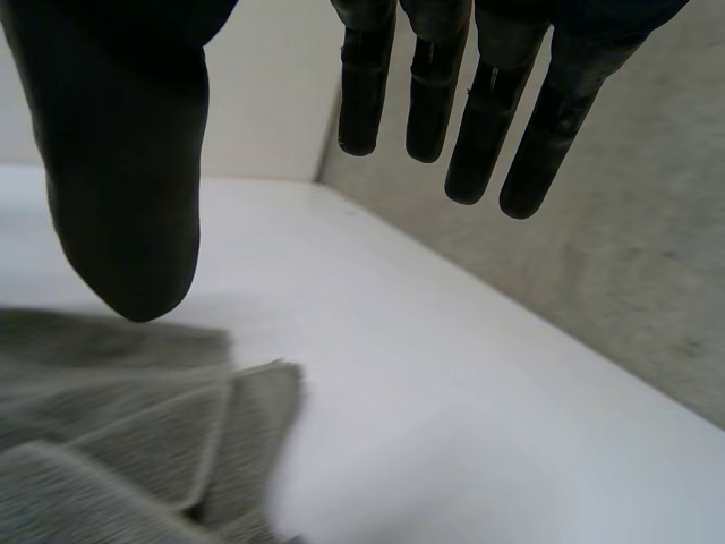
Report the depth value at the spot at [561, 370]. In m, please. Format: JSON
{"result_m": 0.560}
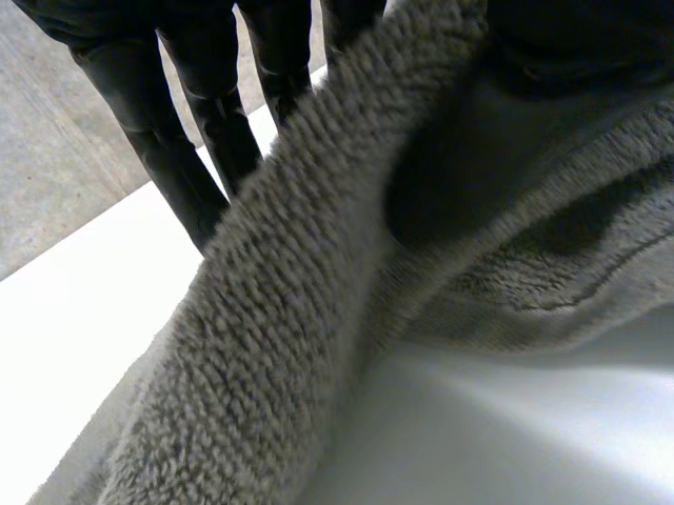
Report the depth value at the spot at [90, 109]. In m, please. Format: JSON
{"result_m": 0.565}
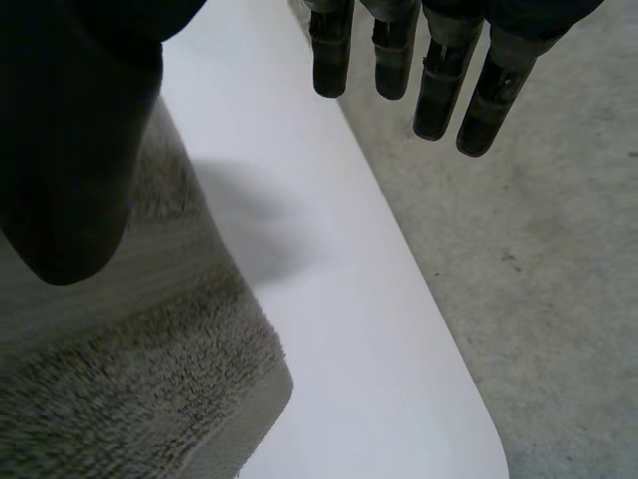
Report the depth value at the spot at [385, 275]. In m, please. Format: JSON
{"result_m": 0.408}
